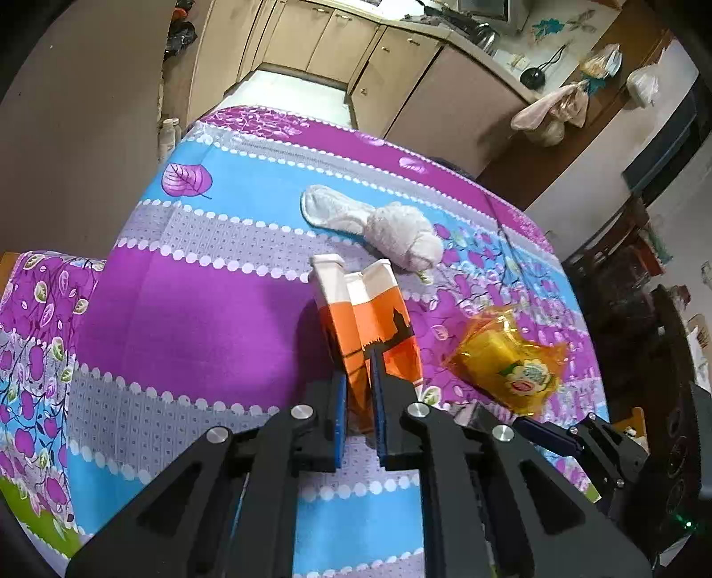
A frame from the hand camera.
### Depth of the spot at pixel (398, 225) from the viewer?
~174mm

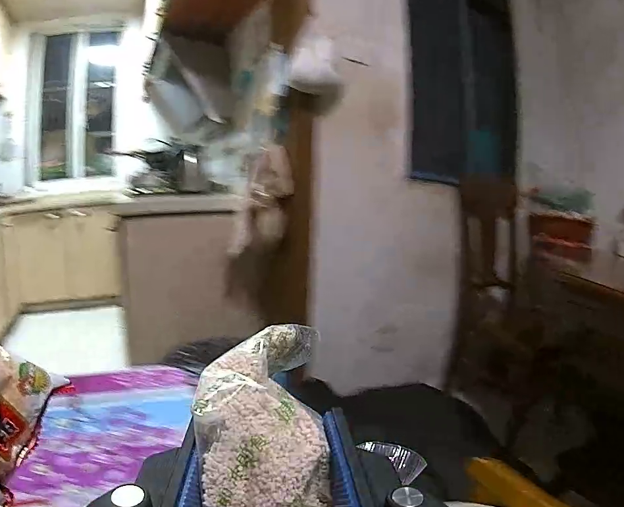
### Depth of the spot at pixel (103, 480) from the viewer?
~376mm

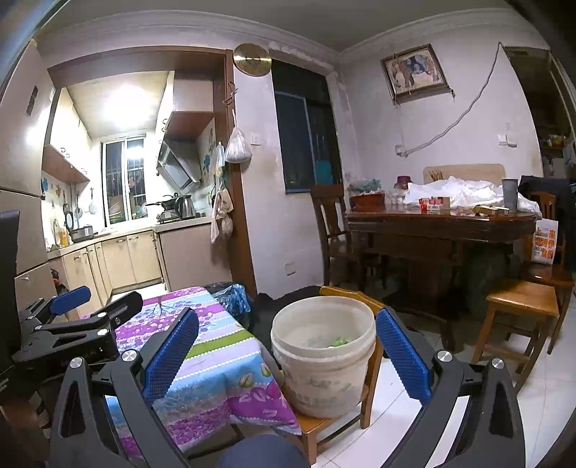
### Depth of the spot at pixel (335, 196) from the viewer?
~1933mm

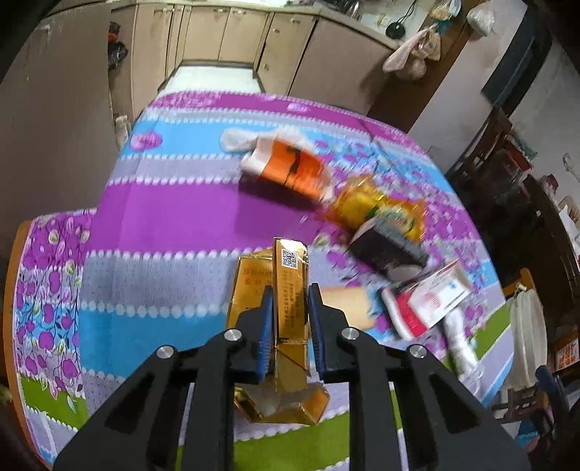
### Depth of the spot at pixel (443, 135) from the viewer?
~1016mm

